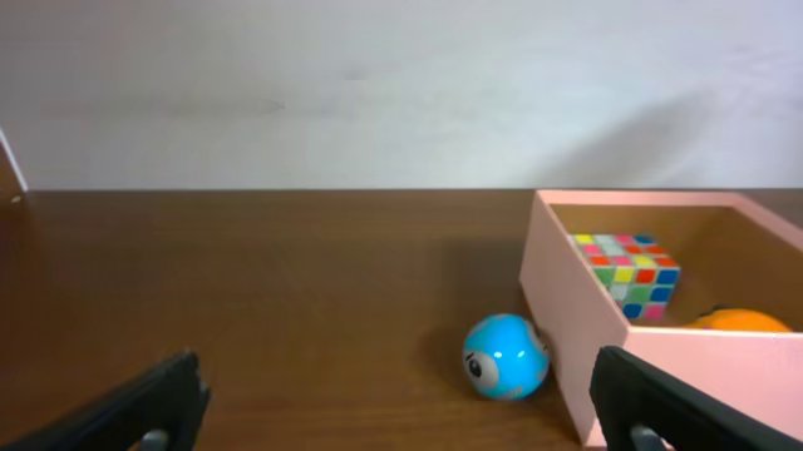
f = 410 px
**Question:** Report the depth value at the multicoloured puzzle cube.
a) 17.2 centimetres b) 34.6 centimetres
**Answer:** b

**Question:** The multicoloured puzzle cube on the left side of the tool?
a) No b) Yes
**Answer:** a

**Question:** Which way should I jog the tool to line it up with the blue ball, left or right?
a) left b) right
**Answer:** b

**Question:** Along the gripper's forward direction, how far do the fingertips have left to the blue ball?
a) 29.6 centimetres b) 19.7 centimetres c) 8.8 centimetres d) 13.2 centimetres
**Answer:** d

